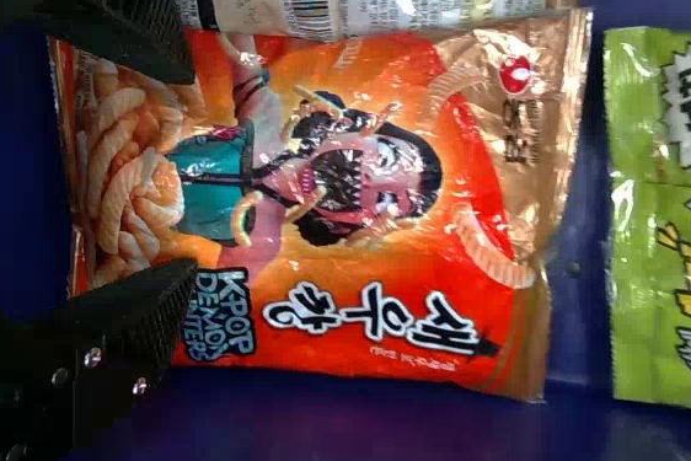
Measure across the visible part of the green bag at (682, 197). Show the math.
Real size ≈ 16.3 cm
Endpoints: (682, 32), (682, 407)
Apparent size = 407 - 32 = 375 px
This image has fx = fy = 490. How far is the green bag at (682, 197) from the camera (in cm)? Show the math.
Depth = focal length * real size / apparent size = 490 * 16.3 / 375 = 21.3 cm
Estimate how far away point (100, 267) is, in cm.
19.8
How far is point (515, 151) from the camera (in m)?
0.19
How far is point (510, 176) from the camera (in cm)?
19.1
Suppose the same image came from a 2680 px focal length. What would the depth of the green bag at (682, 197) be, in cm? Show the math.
Depth = focal length * real size / apparent size = 2680 * 16.3 / 375 = 116.5 cm
